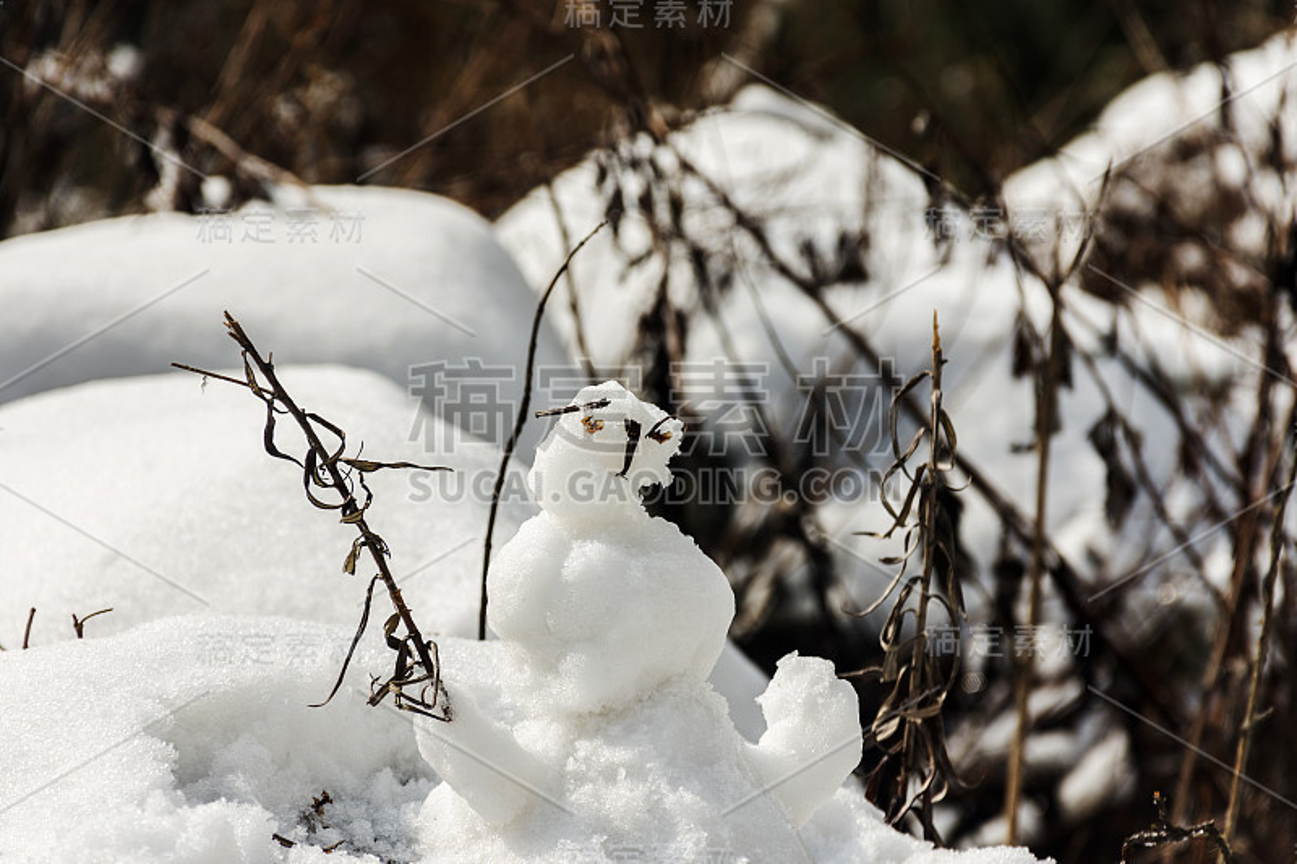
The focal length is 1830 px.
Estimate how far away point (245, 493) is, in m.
0.980
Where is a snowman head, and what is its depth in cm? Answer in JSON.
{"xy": [603, 456], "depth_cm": 70.0}
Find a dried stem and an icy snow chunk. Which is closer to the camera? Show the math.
Dried stem: pixel (1038, 564), depth ~ 108.7 cm
Icy snow chunk: pixel (808, 735), depth ~ 73.9 cm
Comparison: 73.9 < 108.7
Closer to the camera: icy snow chunk
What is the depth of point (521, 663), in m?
0.719
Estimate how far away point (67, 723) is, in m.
0.735
